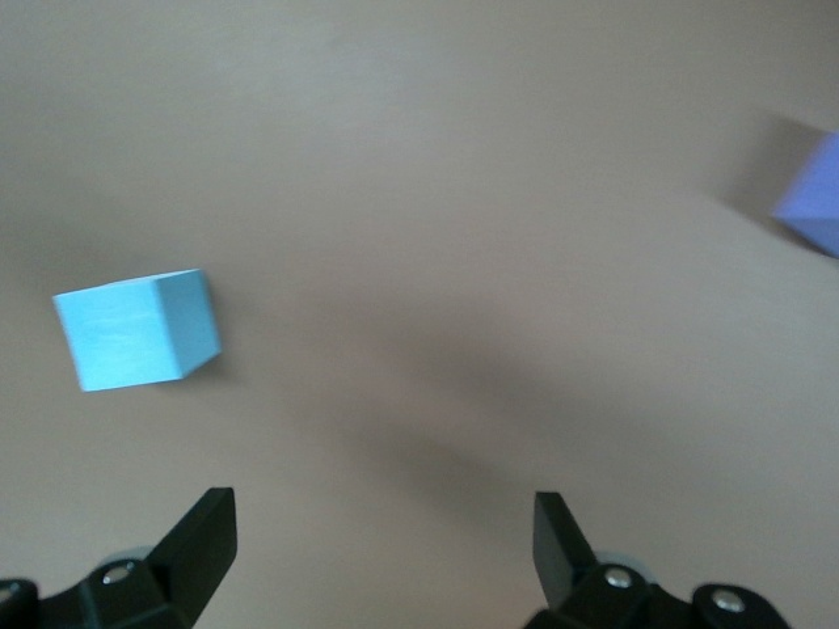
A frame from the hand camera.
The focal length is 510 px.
A vertical partition drawn in the image halfway between the small matte sky-blue cube at (144,330) and the blue block at (808,209) splits the picture in two. Which part holds the blue block at (808,209): right or left?
[A] left
[B] right
B

If the small matte sky-blue cube at (144,330) and the blue block at (808,209) traded places in a tray, with the blue block at (808,209) moving to where the small matte sky-blue cube at (144,330) is, which way in the image would the blue block at (808,209) move, right or left?
[A] right
[B] left
B

If the image is revealed gradually from the bottom up, which of the small matte sky-blue cube at (144,330) or the blue block at (808,209) appears first?
[A] the small matte sky-blue cube
[B] the blue block
A

If you read the image row by row starting at the top edge, which of the blue block at (808,209) or the small matte sky-blue cube at (144,330) comes up first?
[A] the small matte sky-blue cube
[B] the blue block
B

